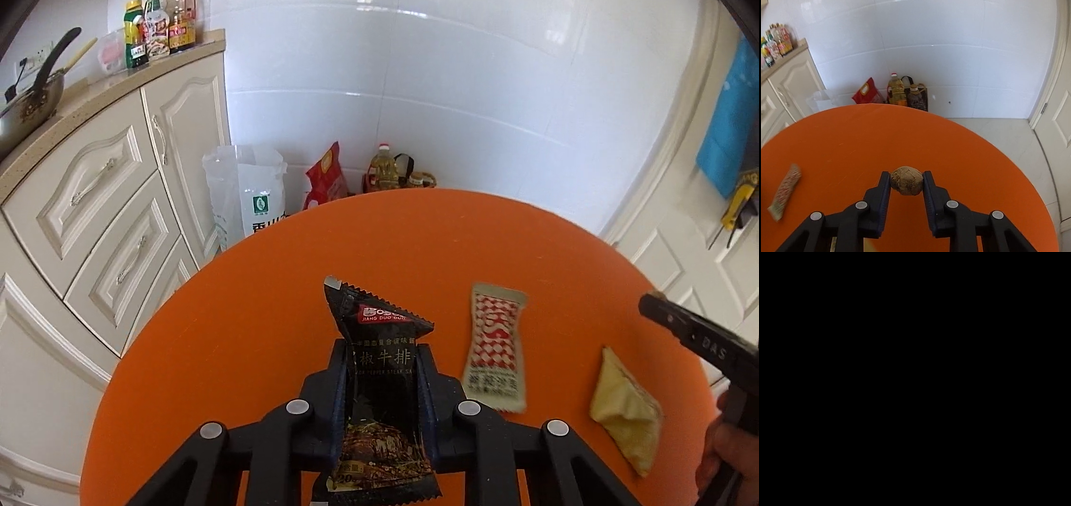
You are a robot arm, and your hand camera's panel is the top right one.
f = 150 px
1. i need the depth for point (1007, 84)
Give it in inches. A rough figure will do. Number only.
38
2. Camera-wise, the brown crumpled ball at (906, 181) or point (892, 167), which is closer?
brown crumpled ball at (906, 181)
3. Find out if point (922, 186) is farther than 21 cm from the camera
No
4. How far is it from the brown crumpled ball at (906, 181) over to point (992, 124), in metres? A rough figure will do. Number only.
1.25
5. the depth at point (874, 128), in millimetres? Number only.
206
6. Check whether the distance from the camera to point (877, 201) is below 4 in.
Yes
